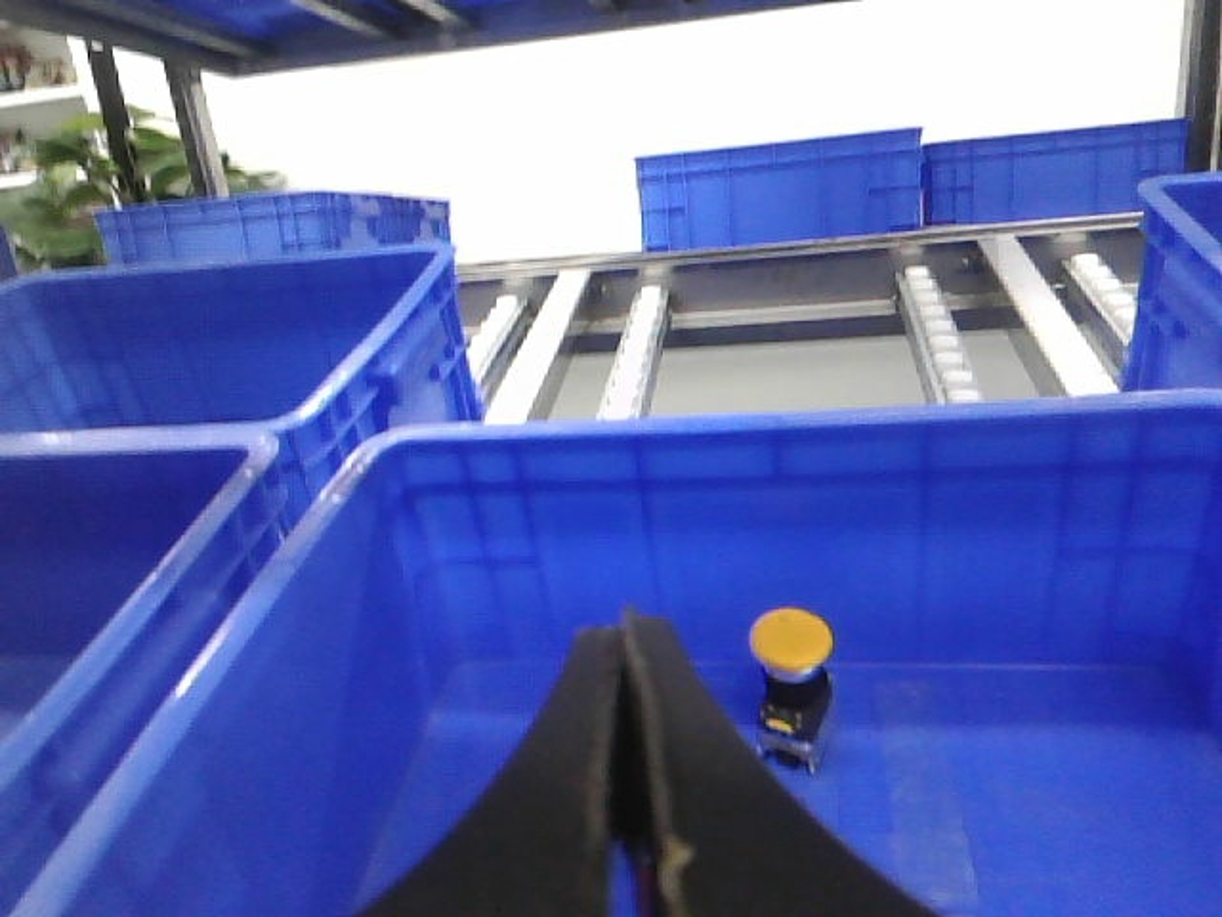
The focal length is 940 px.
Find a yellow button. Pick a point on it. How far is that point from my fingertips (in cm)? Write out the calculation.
Where the fingertips would meet: pixel (629, 694), depth: about 11.7 cm
Yellow button: pixel (791, 639), depth: about 44.5 cm
Ahead = object depth - fingertip depth = 44.5 - 11.7 = 32.8 cm
Right of the fingertips: about 8.5 cm
Down from the fingertips: about 6.4 cm
Total distance = sqrt(ahead^2 + right^2 + down^2) = sqrt(32.8^2 + 8.5^2 + 6.4^2) = 34.5 cm
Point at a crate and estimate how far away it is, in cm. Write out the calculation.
Pixel: (833, 186)
Edge pixels: (642, 204), (919, 178)
Size in pixels = sqrt((919 - 642)^2 + (204 - 178)^2) = 278 px
Real size: about 41.8 cm
Distance from the camera = focal length * real size / size in pixels = 940 * 41.8 / 278 = 141.3 cm
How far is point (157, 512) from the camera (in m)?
0.542
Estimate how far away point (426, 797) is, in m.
0.486
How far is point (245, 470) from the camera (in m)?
0.482
